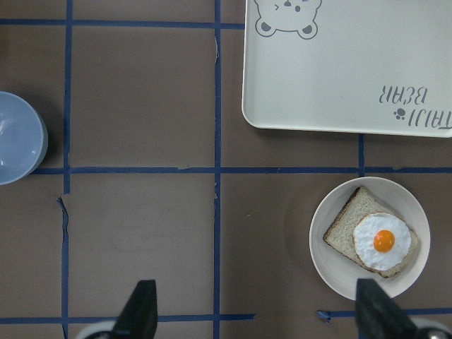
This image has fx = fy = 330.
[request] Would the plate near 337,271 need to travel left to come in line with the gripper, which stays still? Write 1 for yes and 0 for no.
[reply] 1
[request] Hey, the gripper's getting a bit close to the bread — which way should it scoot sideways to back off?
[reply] left
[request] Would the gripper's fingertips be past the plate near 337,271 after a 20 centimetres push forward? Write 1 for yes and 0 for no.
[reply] 0
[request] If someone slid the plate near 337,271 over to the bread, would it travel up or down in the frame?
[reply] up
